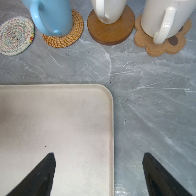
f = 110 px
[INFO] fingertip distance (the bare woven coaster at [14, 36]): 343 mm
